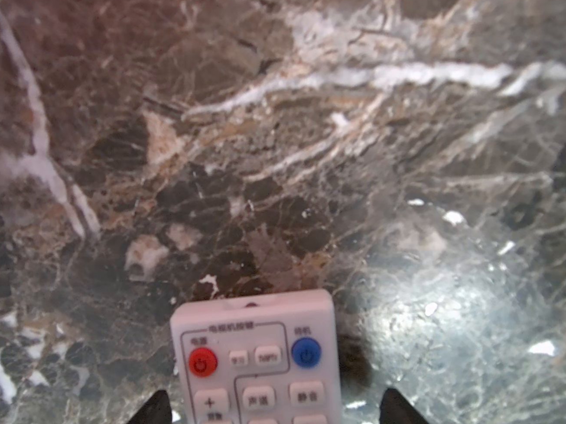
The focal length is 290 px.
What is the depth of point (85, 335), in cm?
10.5
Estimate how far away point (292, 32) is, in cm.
8.3
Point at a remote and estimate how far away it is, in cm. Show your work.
Pixel: (256, 352)
Edges: (185, 412), (340, 397)
Span in the image = √((340 - 185)² + (412 - 397)²) = 156 px
True span ≈ 4.8 cm
Distance from the camera = focal length · true span / span in the image = 290 · 4.8 / 156 = 8.9 cm
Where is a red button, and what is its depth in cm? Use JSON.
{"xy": [201, 360], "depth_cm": 8.7}
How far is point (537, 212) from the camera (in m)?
0.090
